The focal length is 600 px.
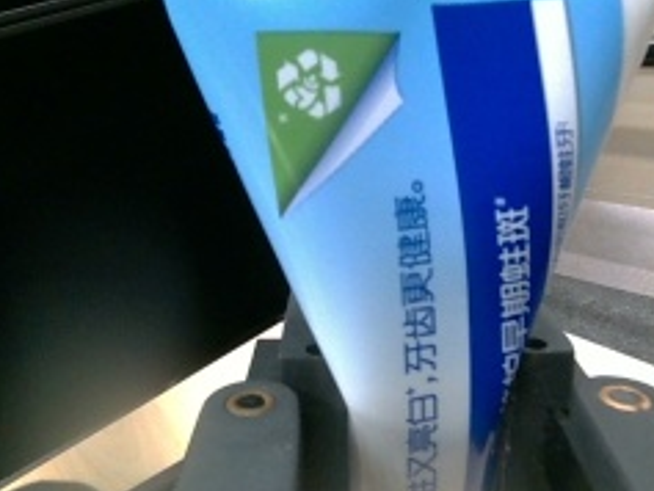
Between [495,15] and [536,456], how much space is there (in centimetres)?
5.7

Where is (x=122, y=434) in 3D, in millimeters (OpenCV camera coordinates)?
(-194, 181, 570)

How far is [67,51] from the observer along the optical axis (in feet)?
3.77

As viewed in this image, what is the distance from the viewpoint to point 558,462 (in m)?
0.07

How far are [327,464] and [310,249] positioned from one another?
0.03m

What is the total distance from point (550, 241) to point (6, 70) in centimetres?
124.3

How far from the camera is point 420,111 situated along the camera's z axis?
0.05 metres

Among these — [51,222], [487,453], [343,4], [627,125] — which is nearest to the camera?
[343,4]

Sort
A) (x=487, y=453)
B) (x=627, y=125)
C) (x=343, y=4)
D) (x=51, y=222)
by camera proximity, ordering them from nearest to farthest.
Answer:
(x=343, y=4) → (x=487, y=453) → (x=51, y=222) → (x=627, y=125)

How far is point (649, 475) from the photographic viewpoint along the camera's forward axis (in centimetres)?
5.7

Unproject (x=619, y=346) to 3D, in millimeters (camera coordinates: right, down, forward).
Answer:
(743, 256, 1486)

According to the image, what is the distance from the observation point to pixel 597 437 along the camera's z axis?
6.5 cm

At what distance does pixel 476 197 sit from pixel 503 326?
1.6 centimetres

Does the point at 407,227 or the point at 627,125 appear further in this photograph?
the point at 627,125

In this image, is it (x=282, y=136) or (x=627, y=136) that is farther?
(x=627, y=136)

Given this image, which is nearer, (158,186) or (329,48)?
(329,48)

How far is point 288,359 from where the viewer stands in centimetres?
7.8

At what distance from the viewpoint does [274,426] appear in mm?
68

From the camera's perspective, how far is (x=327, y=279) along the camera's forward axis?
0.203 ft

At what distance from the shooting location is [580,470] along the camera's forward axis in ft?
0.23

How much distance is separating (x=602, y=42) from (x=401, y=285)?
0.096 ft

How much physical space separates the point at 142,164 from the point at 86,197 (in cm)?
12.7

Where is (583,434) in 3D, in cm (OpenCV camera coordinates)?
(3.0, 2.2, 6.8)
